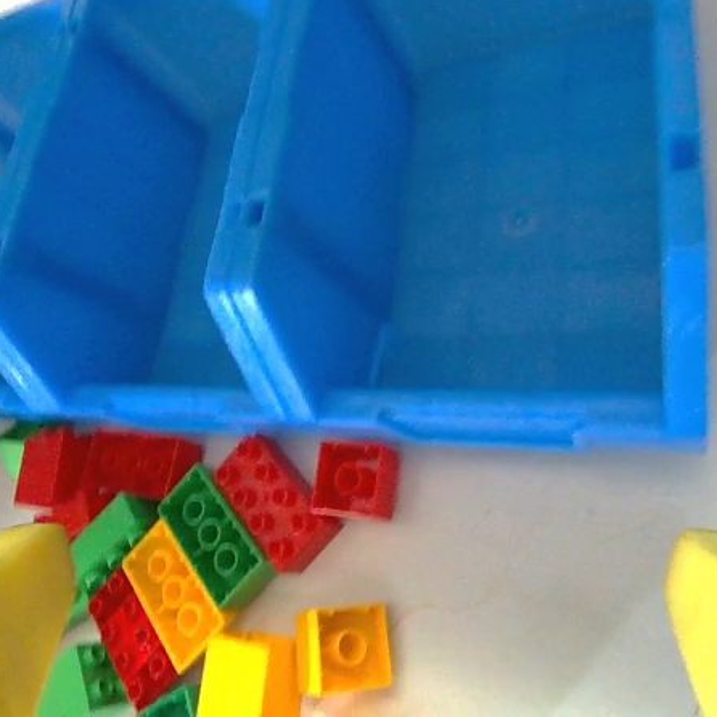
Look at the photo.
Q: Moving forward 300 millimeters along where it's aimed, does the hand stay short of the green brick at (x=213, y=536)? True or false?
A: false
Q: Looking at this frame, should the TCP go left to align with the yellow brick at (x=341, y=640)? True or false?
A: true
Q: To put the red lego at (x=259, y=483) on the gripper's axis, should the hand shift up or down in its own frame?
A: down
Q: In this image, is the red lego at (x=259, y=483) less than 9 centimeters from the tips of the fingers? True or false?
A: false
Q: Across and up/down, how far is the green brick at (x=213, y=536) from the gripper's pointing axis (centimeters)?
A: left: 7.5 centimeters; down: 15.4 centimeters
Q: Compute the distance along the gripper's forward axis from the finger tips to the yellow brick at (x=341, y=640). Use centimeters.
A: 10.5 centimeters
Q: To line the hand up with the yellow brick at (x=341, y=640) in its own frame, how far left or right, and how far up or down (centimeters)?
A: left: 1.1 centimeters; down: 15.7 centimeters
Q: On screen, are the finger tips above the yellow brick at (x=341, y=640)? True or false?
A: true
